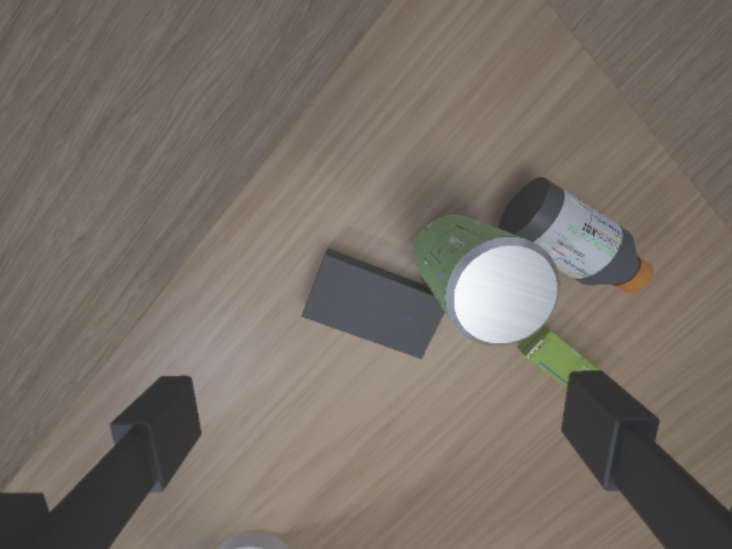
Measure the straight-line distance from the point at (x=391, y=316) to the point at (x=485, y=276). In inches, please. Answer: Approximately 5 in
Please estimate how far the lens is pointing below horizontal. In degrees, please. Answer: Approximately 74 degrees
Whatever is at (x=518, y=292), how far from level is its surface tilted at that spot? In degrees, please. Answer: Approximately 0 degrees
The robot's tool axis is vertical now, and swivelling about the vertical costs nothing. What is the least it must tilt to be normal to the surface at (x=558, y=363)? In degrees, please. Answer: Approximately 0 degrees
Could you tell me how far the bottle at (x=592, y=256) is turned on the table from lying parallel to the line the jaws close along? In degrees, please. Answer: Approximately 31 degrees
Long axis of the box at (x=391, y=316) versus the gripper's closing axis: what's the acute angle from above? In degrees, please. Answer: Approximately 23 degrees
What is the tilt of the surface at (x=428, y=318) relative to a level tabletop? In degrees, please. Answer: Approximately 0 degrees
